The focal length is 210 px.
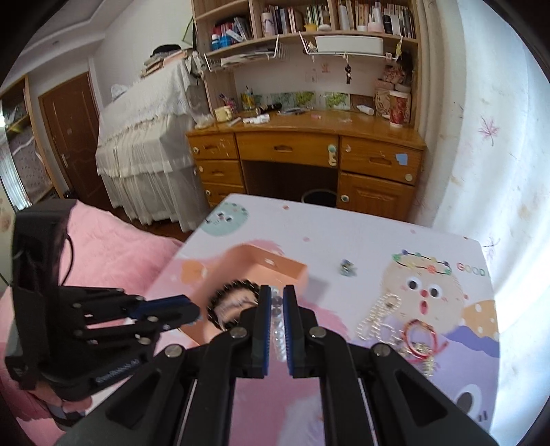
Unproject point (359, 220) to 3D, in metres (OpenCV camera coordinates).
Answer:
(0.177, -0.034, 0.425)

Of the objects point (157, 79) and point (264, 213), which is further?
point (157, 79)

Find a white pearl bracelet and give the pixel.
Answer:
(278, 335)

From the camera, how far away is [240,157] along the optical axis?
0.997 metres

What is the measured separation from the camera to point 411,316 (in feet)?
0.841

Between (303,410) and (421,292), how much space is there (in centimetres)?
25.8

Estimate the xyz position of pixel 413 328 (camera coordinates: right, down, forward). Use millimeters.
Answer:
(203, 137, 242)

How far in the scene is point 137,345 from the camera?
0.322 feet

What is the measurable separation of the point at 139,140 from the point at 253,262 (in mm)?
1335

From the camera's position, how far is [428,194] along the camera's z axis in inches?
22.72

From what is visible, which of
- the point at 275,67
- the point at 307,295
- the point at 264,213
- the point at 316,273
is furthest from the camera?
the point at 275,67

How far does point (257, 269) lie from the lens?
1.183ft

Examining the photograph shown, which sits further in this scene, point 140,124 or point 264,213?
point 140,124

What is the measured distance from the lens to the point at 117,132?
1.247m

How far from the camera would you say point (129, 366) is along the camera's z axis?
0.081m

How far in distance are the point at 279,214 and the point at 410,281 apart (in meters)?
0.304

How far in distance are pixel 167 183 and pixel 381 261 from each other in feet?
4.388

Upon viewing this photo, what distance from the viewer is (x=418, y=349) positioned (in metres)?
0.207
